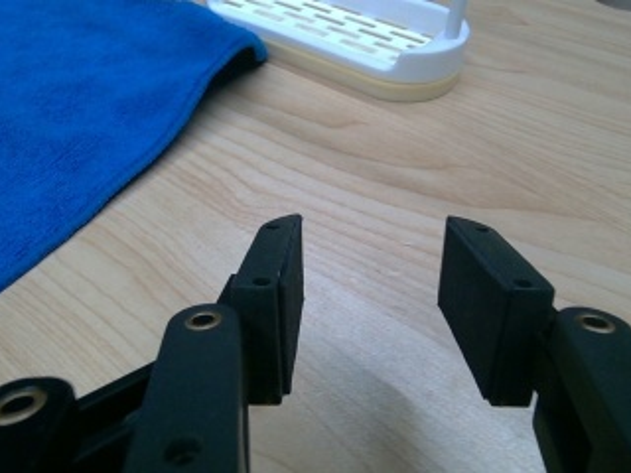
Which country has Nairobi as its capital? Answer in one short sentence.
Nairobi is the capital of Kenya.
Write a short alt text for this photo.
Open robot gripper over a wooden surface
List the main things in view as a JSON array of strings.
["black gripper", "blue cloth", "white slotted rack with a cream base", "light wood-grain surface"]
Of the two, pixel column 103, row 237 and pixel column 273, row 158, which is closest to the camera?
Pixel column 103, row 237
Say the depth of the rack located at column 355, row 38. [centimetres]
23.7 cm
Using depth, how far is the rack located at column 355, row 38 from pixel column 154, row 292, in centimetres?
17.5 cm
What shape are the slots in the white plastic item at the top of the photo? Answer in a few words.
Narrow and elongated
